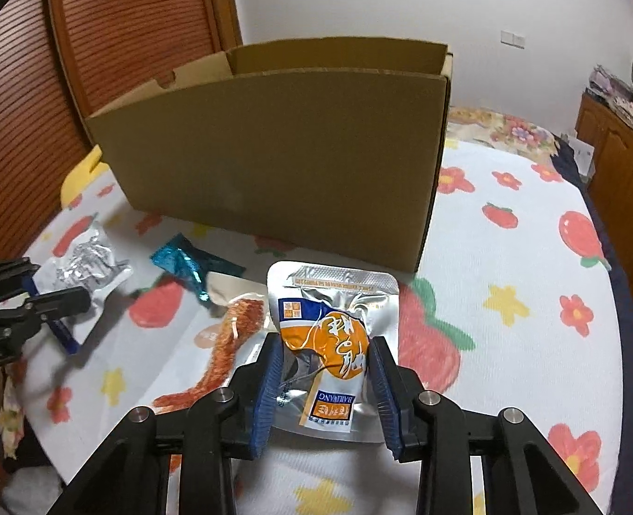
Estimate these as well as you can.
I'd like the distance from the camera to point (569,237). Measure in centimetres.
About 18.4 centimetres from the camera.

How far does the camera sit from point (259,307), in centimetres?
Its depth is about 15.7 centimetres.

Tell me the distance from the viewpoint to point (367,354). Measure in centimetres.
Around 11.6 centimetres.

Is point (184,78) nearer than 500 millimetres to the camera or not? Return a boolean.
True

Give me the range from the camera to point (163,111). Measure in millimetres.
I'd say 149 millimetres.

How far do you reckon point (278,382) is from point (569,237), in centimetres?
About 26.6 centimetres apart.

